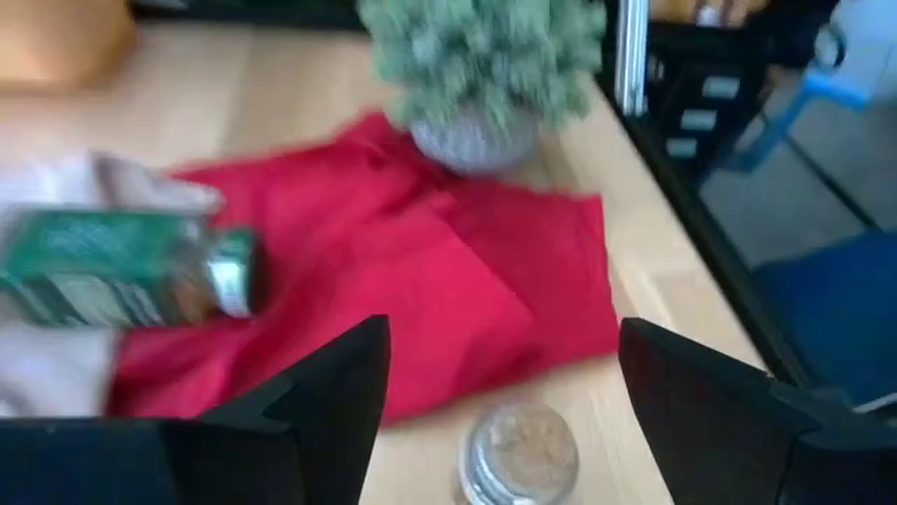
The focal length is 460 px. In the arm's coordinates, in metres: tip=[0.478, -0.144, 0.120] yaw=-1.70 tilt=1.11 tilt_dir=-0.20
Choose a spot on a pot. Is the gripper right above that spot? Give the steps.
Pot: at (519, 452)
Spot straight below the gripper: (439, 485)
Gap right in the picture ≈ 0.019 m
Gap up in the picture ≈ -0.007 m (as if seen from straight overhead; perspective puts the point's pixel above the landing spot)
Picture right, in the arm's axes = (cos(yaw), sin(yaw)) = (cos(-1.70), sin(-1.70)) = (-0.129, -0.992)
Picture up, in the arm's axes = (-sin(yaw), cos(yaw)) = (0.992, -0.129)
Move = gap right · picture right + gap up · picture up = 0.019 · (-0.129, -0.992) + (-0.007) · (0.992, -0.129) = (-0.009, -0.018) m
New position = tip + move = (0.478, -0.144) + (-0.009, -0.018) = (0.469, -0.162) m
Length of the move = √((-0.009)² + (-0.018)²) = 0.02012 m
Lined up (within 0.02 m)? 0.02012 ≥ 0.02, so no
